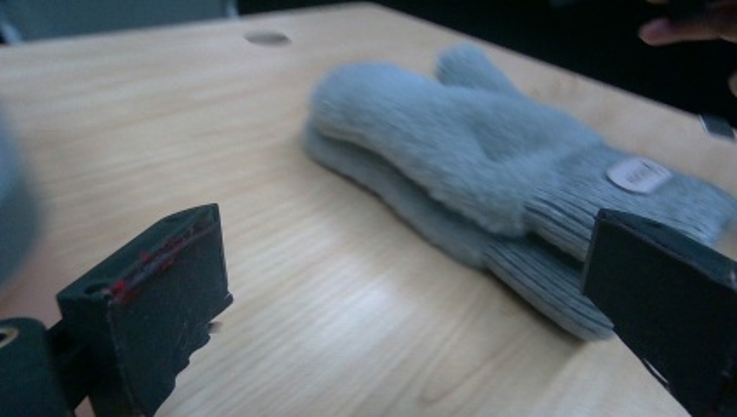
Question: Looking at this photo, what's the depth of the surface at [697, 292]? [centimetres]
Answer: 6.4 centimetres

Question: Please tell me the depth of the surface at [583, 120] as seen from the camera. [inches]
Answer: 13.8 inches

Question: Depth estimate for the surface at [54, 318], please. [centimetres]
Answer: 15.1 centimetres

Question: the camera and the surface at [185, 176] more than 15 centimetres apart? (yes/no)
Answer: yes

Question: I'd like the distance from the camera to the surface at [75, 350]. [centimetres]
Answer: 5.4 centimetres

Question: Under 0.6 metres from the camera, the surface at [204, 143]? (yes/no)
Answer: yes

